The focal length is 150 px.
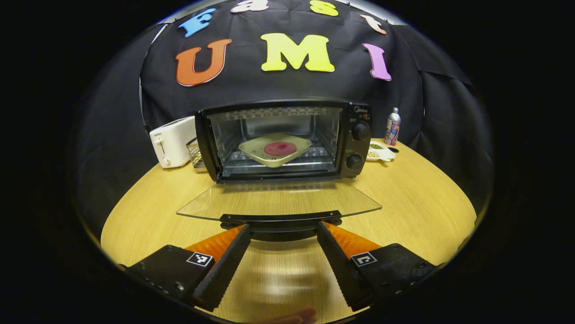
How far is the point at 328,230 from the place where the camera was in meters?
0.121

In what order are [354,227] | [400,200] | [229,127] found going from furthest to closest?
[229,127] → [400,200] → [354,227]

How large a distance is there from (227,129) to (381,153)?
18.99 inches

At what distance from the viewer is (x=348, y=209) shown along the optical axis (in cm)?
24.2

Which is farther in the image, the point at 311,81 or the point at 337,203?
the point at 311,81

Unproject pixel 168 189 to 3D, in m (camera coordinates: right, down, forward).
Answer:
(-0.328, 0.079, 0.297)

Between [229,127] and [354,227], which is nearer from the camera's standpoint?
[354,227]

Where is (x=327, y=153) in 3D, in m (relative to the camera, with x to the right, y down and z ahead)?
(0.103, -0.031, 0.341)

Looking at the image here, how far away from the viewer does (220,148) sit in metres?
0.284

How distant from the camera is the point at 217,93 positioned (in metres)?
0.558

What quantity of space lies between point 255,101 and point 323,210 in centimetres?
24.8

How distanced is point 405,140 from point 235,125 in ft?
3.586

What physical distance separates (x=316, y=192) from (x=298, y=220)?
15.5 centimetres

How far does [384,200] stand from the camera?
24.5 cm

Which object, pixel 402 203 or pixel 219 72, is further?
pixel 219 72

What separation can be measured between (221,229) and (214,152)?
171mm

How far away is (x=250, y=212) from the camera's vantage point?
0.811 ft

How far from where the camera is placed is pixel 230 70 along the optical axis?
510mm

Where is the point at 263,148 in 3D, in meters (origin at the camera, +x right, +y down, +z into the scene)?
(-0.056, -0.044, 0.345)

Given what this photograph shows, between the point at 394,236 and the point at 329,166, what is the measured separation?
220mm

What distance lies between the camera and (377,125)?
70.3 cm

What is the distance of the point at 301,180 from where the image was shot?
0.302m

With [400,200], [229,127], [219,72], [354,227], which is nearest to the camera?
[354,227]
